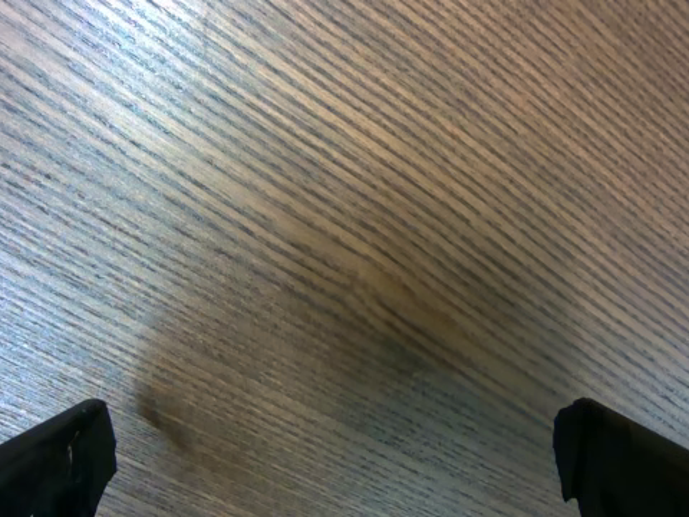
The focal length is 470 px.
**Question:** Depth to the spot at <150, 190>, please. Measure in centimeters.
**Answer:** 10

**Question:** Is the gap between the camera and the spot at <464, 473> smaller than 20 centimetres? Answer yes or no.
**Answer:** Yes

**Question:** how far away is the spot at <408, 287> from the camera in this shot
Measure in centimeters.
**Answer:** 11

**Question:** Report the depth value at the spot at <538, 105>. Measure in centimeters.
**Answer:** 11

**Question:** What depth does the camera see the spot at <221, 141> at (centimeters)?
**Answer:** 10

